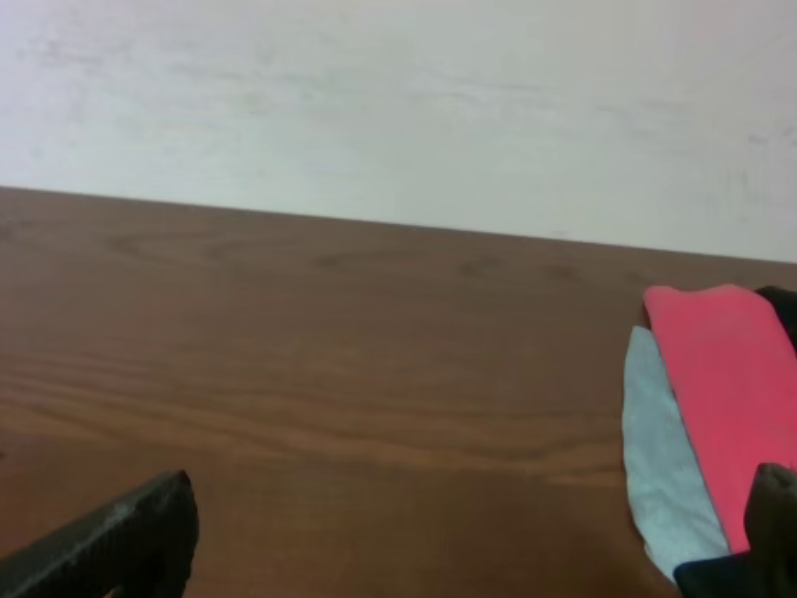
| L/R of the fabric at (761,413) w.r.t. gripper | right |
